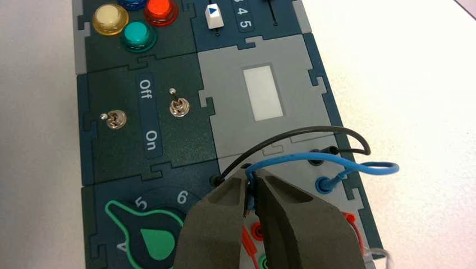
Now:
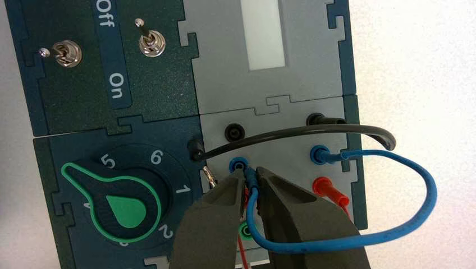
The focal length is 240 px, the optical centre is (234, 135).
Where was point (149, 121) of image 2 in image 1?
[176, 166]
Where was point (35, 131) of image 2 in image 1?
[83, 181]
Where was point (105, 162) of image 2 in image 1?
[138, 204]
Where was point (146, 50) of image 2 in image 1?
[175, 112]
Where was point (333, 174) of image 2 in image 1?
[339, 202]
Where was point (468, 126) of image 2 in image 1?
[465, 162]
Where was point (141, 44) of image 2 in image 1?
[171, 108]
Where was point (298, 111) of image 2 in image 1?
[299, 149]
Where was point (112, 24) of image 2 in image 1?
[150, 96]
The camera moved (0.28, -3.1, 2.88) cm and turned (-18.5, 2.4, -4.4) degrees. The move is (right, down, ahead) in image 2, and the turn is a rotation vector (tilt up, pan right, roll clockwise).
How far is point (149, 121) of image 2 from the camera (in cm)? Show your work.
In image 1: (176, 166)
Lens distortion: small
Corrected for the turn = (176, 166) rotated by (18.5, -2.4, 4.4) degrees = (165, 83)
Parallax in y = 83 - 121 = -38 px
Pixels from centre = 83 - 135 = -52 px
Depth = (focal length * move down - pixels from centre * move ahead) / parallax = (240 * (-3.1) - (-52) * 2.88) / (-38) = (-744 - (-149.76)) / (-38) = -594.24 / (-38) = 15.6 cm
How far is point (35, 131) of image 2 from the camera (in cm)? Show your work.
In image 1: (83, 181)
Lens distortion: small
Corrected for the turn = (83, 181) rotated by (18.5, -2.4, 4.4) degrees = (69, 91)
Parallax in y = 91 - 131 = -40 px
Pixels from centre = 91 - 135 = -44 px
Depth = (focal length * move down - pixels from centre * move ahead) / parallax = (240 * (-3.1) - (-44) * 2.88) / (-40) = (-744 - (-126.72)) / (-40) = -617.28 / (-40) = 15.4 cm
